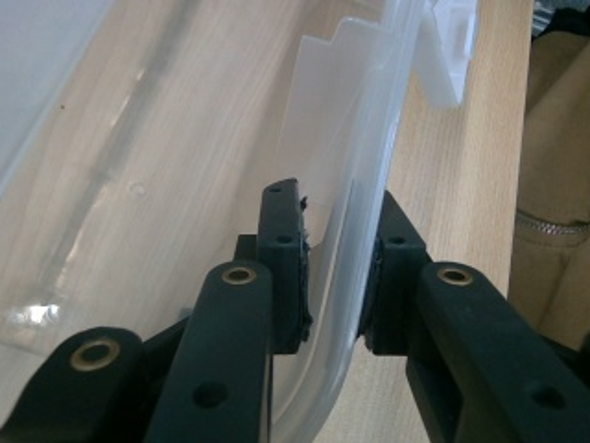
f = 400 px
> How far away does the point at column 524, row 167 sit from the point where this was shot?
0.223 meters
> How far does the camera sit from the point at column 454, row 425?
0.067 meters
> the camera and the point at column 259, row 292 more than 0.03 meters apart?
yes
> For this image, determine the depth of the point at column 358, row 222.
0.085 meters
